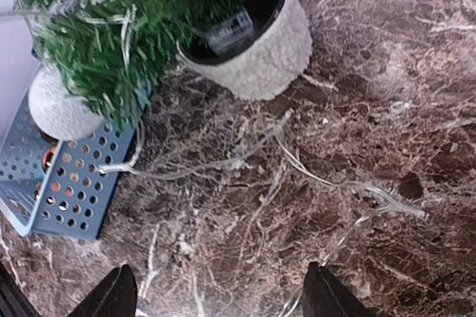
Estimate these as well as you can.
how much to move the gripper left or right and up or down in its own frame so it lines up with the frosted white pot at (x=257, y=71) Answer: right by 2.7 cm, up by 2.1 cm
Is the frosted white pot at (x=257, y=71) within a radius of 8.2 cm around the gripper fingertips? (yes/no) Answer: no
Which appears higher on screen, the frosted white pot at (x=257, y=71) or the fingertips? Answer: the frosted white pot at (x=257, y=71)
